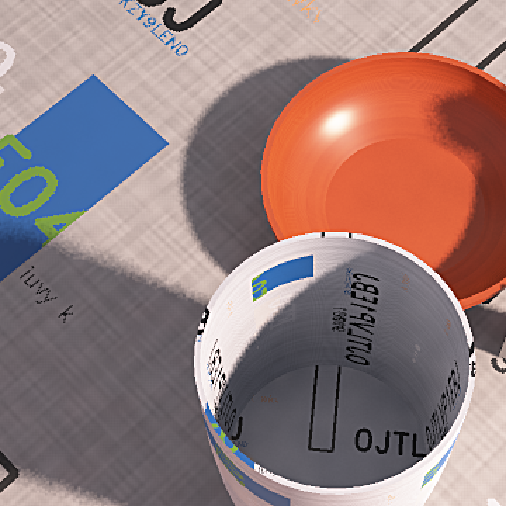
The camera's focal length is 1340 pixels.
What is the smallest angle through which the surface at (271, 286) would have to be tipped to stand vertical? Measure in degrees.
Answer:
1 degree
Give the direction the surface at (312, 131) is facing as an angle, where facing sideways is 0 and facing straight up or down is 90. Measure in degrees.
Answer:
48 degrees
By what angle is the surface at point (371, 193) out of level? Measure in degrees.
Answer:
0 degrees
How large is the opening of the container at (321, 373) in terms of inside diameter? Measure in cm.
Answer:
9.2 centimeters
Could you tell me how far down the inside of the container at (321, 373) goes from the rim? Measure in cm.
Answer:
11.4 centimeters
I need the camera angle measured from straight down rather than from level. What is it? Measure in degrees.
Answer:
26 degrees
